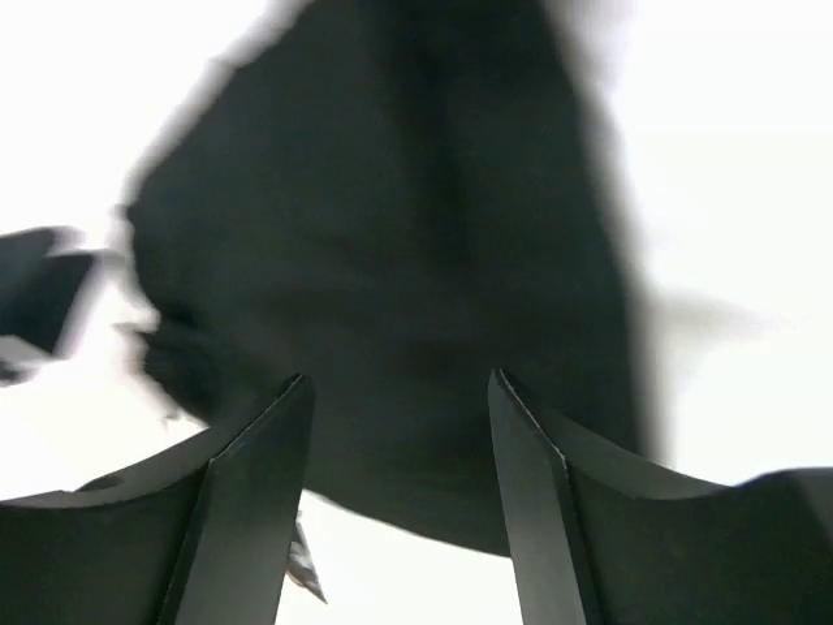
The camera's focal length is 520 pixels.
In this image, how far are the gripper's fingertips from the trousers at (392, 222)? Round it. roughly 8 cm
